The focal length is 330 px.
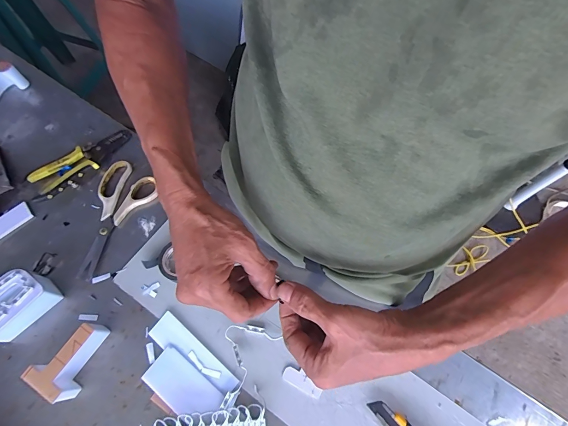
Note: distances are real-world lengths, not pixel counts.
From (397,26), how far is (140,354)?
0.461 meters

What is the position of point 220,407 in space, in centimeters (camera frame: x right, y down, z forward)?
(-7.6, 23.3, 39.4)

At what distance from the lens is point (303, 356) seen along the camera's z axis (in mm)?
289

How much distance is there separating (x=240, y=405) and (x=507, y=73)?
1.357ft

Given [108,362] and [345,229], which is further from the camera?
[108,362]

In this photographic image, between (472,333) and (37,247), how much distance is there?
0.565 meters

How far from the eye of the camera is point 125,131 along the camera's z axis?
1.866 ft

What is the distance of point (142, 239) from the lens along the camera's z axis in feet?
1.616

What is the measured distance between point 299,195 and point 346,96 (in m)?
0.083

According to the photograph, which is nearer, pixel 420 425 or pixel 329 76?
pixel 329 76

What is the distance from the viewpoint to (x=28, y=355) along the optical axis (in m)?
0.435

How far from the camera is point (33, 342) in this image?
1.452ft

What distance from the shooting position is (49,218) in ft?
1.666

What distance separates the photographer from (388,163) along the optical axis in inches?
9.63

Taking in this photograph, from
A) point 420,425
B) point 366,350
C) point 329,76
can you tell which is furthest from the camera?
point 420,425

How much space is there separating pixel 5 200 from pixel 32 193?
0.119 ft

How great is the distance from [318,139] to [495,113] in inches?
4.48

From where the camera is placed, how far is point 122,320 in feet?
1.481

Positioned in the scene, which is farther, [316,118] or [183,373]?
[183,373]

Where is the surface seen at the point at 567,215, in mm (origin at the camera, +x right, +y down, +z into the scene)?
(237, 2, 267)

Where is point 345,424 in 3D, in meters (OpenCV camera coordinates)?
(0.075, 0.255, 0.393)

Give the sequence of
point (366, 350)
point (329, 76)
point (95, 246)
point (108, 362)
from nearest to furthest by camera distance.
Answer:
point (329, 76) < point (366, 350) < point (108, 362) < point (95, 246)

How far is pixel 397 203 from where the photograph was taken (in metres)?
0.256
